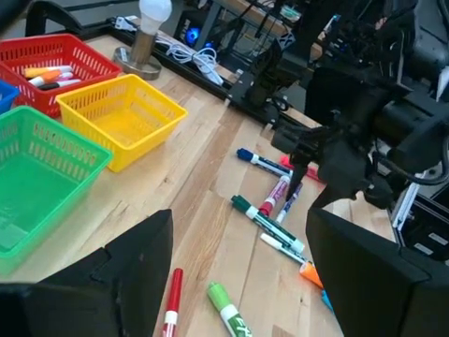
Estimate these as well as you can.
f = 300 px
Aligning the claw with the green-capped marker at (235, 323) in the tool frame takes 0.4 inches right and 7.3 inches down.
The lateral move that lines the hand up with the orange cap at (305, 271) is 4.2 inches right.
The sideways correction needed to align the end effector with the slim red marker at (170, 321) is 2.0 inches left.
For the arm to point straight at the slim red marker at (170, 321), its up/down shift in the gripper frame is 6.6 inches down.
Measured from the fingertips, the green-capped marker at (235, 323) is 8.9 inches away.
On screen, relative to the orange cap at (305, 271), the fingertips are higher.
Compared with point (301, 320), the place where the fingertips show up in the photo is higher.
